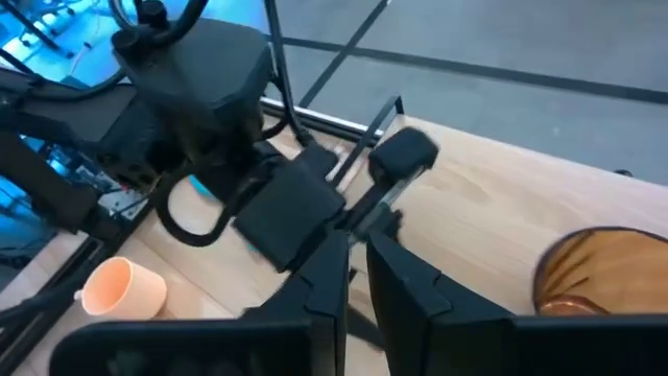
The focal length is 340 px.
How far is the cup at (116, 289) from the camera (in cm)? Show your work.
Actual span ≈ 11.5 cm
Endpoints: (89, 276), (158, 311)
Span in the image = sqrt((158 - 89)^2 + (311 - 276)^2) = 77 px
Distance from the camera = focal length * actual span / span in the image = 340 * 11.5 / 77 = 50.8 cm
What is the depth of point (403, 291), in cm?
7.4
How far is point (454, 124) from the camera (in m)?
1.62
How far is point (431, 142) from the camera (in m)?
0.21
